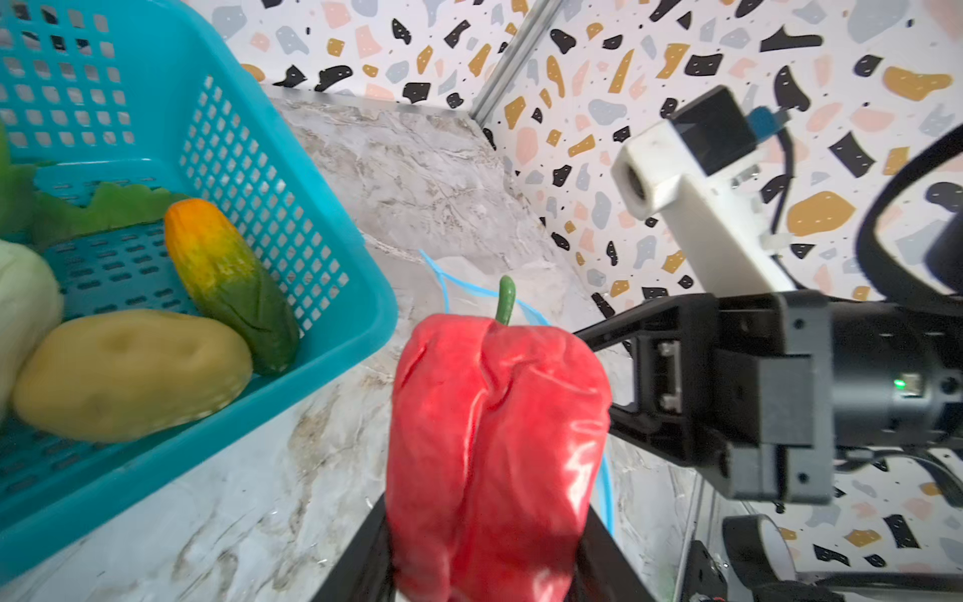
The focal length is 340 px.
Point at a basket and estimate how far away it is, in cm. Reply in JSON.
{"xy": [132, 99], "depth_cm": 23.4}
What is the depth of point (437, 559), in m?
0.075
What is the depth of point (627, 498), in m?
0.432
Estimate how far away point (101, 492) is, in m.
0.115
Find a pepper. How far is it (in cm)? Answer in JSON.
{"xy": [503, 396], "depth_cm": 7.8}
